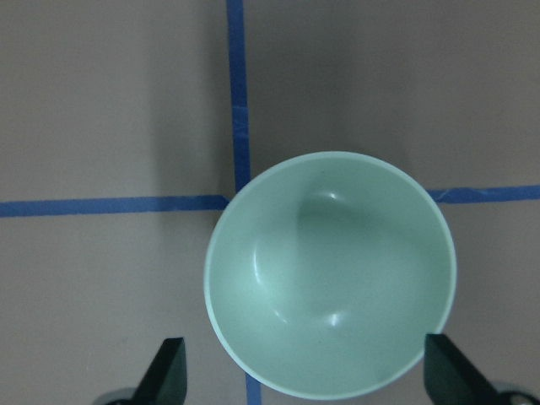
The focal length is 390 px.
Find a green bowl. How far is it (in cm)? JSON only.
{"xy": [331, 265], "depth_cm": 25.7}
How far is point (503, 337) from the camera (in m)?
0.281
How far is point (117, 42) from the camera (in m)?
0.232
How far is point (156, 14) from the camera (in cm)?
23.1
